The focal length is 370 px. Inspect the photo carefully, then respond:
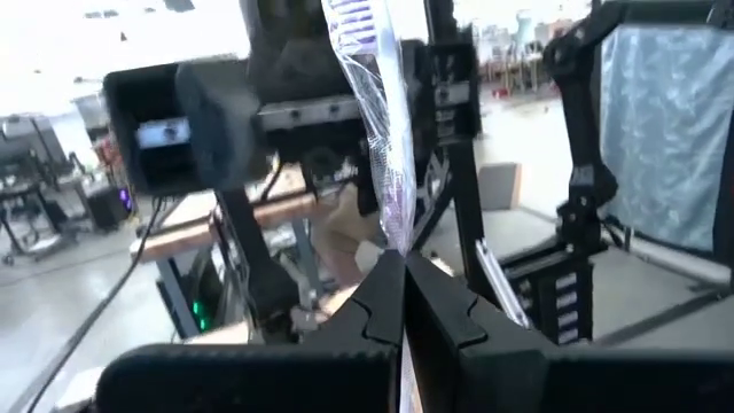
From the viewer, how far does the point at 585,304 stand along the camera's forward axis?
0.735m

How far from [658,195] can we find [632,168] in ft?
0.733

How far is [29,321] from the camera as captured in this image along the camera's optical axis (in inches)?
122.84

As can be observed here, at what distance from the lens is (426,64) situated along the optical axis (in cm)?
20.0

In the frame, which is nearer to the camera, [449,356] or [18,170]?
[449,356]

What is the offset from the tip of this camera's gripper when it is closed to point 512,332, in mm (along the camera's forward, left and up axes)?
(-48, -14, -1)

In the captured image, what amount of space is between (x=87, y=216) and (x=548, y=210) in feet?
17.926

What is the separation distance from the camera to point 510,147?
497.0cm

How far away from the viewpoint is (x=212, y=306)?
2100 mm

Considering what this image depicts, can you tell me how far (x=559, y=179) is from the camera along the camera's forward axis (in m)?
3.680

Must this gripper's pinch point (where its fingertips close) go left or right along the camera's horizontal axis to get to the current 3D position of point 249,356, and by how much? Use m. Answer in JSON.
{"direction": "left", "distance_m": 0.021}

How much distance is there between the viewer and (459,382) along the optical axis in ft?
0.198

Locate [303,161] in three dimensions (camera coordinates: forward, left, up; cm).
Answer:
(21.0, 3.7, 2.7)

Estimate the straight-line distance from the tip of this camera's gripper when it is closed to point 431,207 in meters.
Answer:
0.523

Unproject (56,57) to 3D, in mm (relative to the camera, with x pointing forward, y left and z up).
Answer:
(4048, 3444, 1672)

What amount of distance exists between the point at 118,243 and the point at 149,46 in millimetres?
2459

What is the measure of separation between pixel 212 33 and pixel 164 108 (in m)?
4.426

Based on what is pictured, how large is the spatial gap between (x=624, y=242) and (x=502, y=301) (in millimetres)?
2330

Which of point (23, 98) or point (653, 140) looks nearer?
point (653, 140)

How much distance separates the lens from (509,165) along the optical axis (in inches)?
172.97

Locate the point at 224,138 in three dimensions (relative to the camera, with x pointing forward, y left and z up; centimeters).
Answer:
(16.8, 6.6, 3.2)

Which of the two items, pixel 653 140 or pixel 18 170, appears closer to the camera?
pixel 653 140

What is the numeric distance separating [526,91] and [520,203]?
2.421 m

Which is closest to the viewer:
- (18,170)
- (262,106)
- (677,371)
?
(677,371)

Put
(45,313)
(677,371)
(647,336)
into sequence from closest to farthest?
1. (677,371)
2. (647,336)
3. (45,313)

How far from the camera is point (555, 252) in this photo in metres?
0.741

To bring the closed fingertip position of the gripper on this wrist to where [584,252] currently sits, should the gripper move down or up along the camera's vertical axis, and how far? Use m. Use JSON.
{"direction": "down", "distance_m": 0.066}
